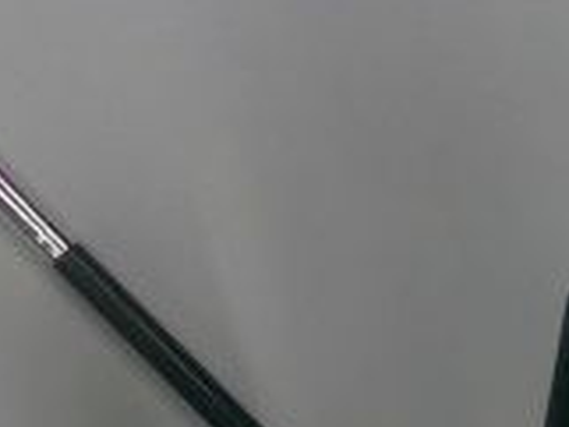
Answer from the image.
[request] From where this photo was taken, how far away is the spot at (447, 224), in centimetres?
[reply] 17.3
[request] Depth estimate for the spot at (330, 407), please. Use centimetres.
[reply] 16.2
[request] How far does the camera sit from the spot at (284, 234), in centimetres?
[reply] 16.5
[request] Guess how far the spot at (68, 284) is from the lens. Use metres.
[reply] 0.155
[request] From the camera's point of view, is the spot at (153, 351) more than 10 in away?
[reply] Nope
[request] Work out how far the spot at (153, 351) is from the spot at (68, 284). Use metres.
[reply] 0.023
